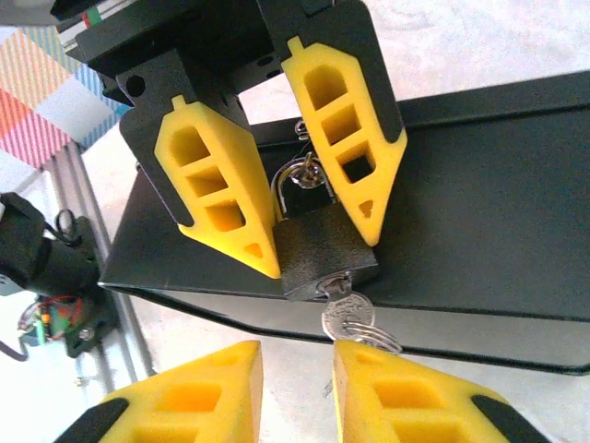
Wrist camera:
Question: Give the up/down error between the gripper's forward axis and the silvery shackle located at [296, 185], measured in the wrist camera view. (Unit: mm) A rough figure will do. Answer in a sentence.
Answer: You need 21 mm up.

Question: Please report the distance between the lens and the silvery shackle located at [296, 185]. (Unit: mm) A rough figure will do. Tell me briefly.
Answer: Around 146 mm.

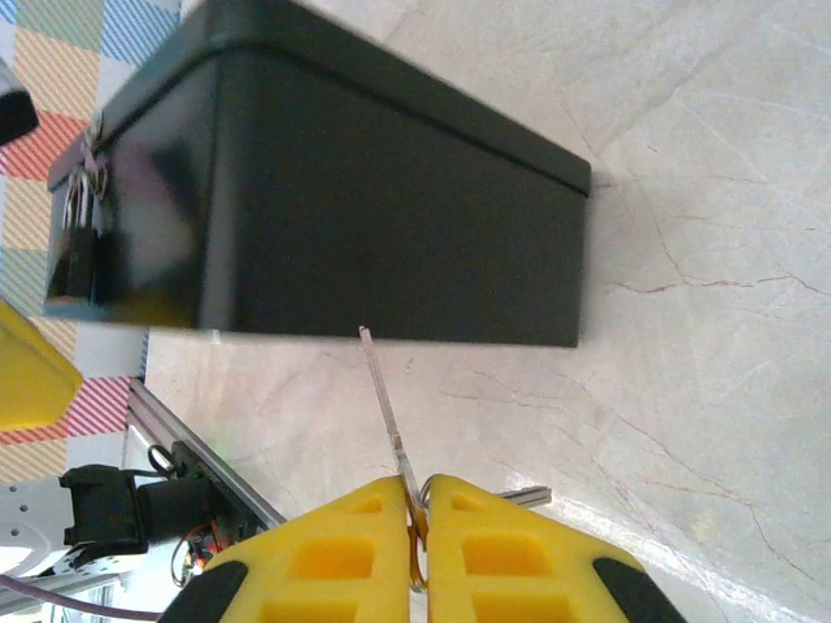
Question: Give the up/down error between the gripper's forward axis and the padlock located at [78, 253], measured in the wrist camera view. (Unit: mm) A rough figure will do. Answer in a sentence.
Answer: You need 14 mm up.

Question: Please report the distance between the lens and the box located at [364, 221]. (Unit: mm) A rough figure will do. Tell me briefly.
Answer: Around 138 mm.

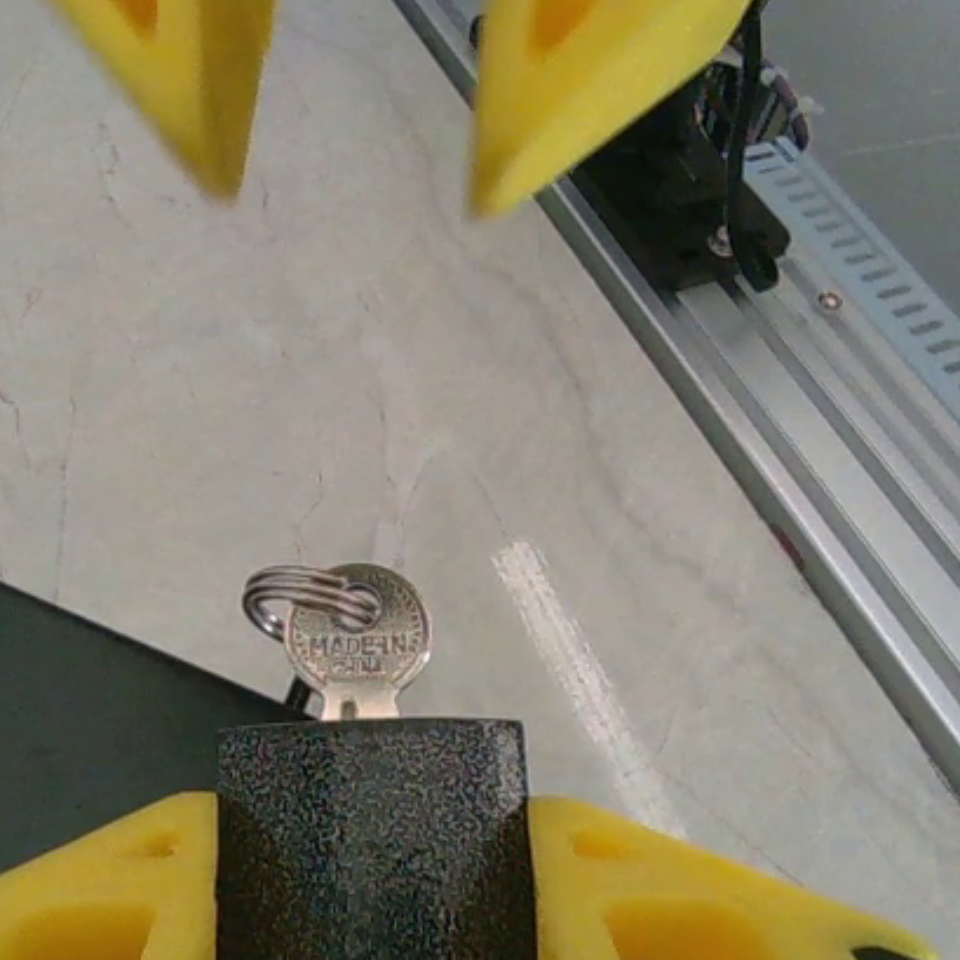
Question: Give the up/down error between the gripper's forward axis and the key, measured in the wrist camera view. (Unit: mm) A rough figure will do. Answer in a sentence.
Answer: You need 14 mm up.

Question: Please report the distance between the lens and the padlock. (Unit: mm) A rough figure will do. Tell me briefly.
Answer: Around 81 mm.

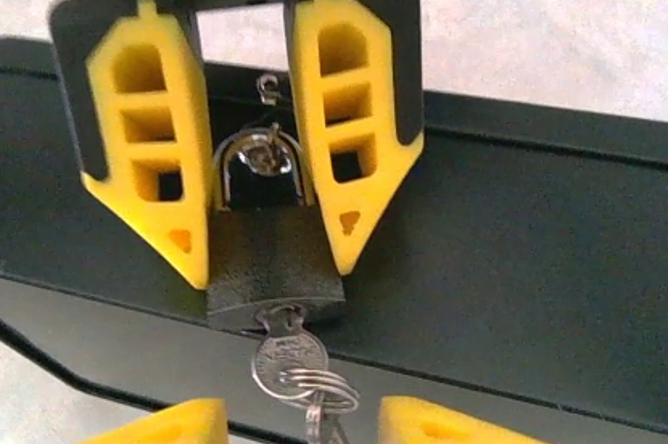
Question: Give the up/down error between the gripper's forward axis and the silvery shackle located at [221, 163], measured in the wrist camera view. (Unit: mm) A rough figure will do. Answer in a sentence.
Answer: You need 6 mm up.

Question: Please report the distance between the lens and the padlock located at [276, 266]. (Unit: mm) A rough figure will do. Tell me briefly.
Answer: Around 146 mm.

